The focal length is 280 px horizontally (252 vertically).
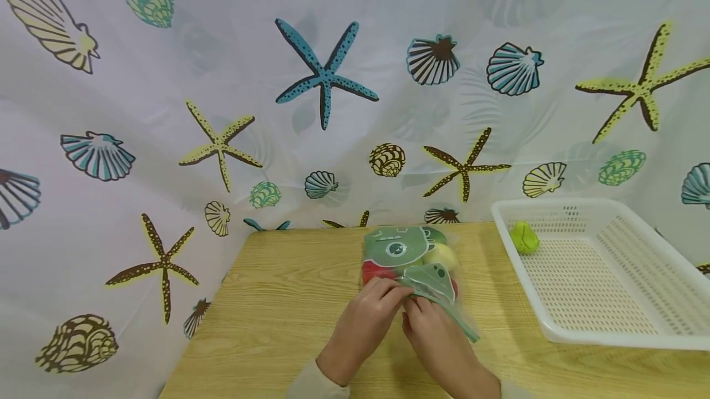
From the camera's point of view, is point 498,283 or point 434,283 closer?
point 434,283

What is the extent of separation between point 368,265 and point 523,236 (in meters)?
0.340

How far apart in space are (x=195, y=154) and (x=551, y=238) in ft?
2.598

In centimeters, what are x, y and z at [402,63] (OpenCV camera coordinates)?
(8.3, -25.7, 47.5)

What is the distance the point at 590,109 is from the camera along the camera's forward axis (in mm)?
531

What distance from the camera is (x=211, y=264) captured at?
2.142 ft

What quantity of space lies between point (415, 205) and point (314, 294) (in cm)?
34.8

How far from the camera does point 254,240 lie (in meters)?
0.808

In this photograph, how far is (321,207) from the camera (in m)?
0.759

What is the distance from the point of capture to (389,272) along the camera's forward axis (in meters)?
0.573

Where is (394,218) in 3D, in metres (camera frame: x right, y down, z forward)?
(0.115, 0.061, 0.769)

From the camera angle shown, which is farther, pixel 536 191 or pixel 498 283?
pixel 536 191

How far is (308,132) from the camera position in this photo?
598 millimetres

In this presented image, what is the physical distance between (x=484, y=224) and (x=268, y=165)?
1.887ft

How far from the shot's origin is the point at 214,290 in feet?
2.198

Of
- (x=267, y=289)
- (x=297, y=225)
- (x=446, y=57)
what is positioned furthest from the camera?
(x=297, y=225)

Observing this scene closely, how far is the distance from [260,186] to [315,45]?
1.257 ft

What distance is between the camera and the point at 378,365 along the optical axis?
0.488 meters

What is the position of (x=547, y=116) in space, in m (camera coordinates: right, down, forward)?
(0.384, -0.180, 0.550)

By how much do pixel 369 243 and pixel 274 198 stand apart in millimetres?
289

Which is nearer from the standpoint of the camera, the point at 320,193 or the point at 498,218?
the point at 498,218

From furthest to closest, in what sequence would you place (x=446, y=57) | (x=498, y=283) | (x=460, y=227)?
(x=460, y=227), (x=498, y=283), (x=446, y=57)

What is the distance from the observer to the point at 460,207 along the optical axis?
2.359ft
